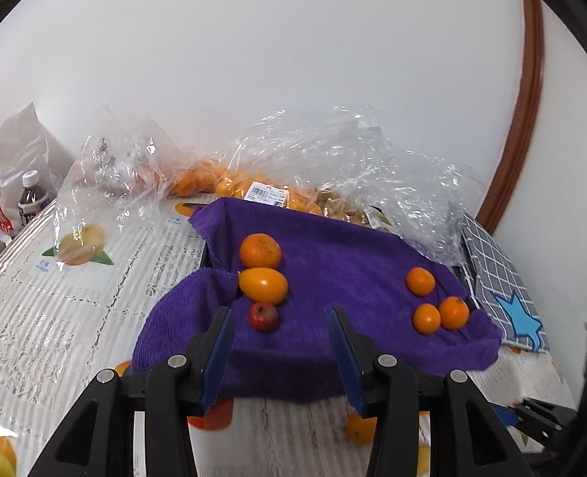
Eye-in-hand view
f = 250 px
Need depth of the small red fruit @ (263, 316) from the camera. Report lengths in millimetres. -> About 178 millimetres
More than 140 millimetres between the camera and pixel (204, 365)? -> No
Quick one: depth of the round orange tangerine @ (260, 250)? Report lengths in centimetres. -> About 23.2 centimetres
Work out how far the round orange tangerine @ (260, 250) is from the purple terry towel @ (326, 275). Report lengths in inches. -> About 3.4 inches
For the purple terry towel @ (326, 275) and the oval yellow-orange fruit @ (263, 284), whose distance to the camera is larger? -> The purple terry towel
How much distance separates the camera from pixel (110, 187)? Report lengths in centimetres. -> About 22.9 centimetres
